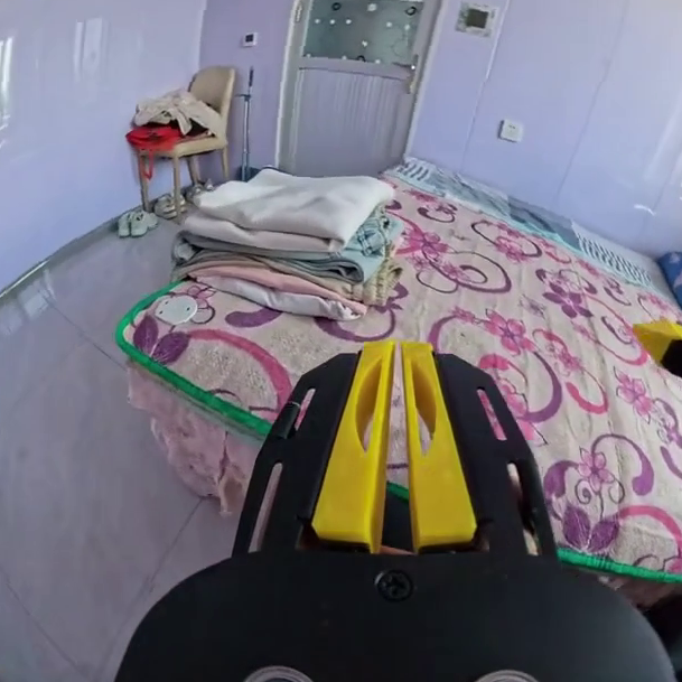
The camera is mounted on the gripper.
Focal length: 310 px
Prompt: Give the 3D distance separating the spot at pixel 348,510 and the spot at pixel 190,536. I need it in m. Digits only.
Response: 0.919

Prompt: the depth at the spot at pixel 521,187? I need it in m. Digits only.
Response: 1.377

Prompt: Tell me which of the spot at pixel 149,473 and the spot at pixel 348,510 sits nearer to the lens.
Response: spot at pixel 348,510

